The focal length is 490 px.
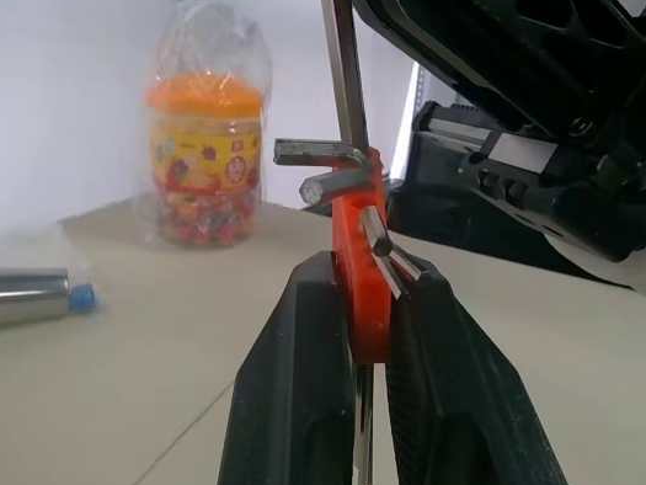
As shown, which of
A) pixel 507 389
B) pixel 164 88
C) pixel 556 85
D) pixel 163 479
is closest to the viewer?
pixel 507 389

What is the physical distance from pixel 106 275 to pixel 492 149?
0.521 meters

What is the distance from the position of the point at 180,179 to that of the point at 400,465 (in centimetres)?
54.8

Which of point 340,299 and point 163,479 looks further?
point 163,479

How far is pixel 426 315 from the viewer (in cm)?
7.2

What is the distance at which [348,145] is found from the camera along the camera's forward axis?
8.6 cm

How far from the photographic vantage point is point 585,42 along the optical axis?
8.7cm

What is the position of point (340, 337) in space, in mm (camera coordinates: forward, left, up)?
(68, -2, -13)

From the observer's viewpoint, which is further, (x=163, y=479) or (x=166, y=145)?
(x=166, y=145)

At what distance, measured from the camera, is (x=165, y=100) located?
0.546 metres

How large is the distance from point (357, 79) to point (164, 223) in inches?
23.13

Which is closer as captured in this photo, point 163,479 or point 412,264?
point 412,264

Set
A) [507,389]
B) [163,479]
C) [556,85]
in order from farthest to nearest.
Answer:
[163,479]
[556,85]
[507,389]

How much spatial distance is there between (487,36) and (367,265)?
0.045m

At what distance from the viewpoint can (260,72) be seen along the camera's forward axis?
621mm

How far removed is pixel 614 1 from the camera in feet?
0.281

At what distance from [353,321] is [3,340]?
0.465 meters

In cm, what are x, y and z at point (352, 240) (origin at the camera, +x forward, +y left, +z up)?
(8.4, -0.5, 0.0)

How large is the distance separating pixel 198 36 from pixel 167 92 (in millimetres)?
92

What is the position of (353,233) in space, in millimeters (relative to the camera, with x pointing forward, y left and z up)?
(85, -5, 2)

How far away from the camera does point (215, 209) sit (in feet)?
1.979

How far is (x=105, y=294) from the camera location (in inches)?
19.94

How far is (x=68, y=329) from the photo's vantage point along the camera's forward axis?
44.8 cm
